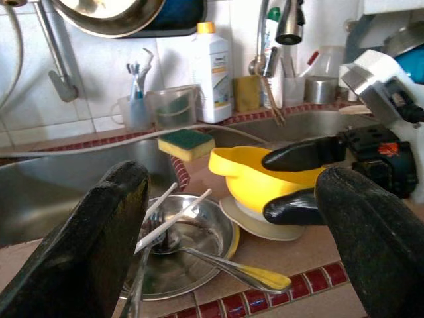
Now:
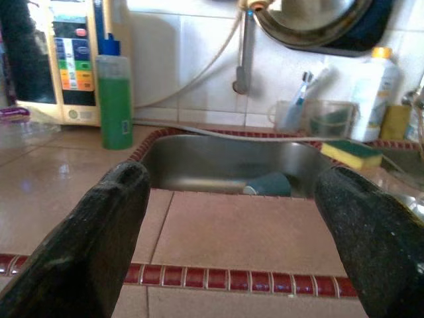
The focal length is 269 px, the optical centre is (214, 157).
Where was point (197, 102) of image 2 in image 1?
[29, 118]
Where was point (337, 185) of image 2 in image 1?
on the gripper
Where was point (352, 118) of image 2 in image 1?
[198, 101]
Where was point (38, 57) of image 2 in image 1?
out of view
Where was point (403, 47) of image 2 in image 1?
[232, 16]
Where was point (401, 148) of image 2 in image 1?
[256, 118]
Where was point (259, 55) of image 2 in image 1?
[80, 51]
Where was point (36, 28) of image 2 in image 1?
out of view
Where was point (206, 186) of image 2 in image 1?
[64, 210]
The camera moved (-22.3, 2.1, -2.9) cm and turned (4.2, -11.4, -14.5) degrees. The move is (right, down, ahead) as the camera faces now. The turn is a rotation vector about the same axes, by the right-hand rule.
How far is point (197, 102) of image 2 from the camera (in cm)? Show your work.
Same point in image 1: (29, 118)
Lens distortion: small
Corrected for the turn = (29, 118) rotated by (-4.2, 11.4, 14.5) degrees = (111, 107)
Shift in x = 111 - 197 = -86 px
Pixels from centre = 111 - 214 = -103 px
Depth = (focal length * move right - pixels from centre * move ahead) / shift = (269 * (-22.3) - (-103) * (-2.9)) / (-86) = (-5998.7 - 298.7) / (-86) = -6297.4 / (-86) = 73.2 cm
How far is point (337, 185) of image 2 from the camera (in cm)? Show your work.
Same point in image 1: it moves with the camera, so can't triangulate
Depth by eye ≈ 8.9 cm
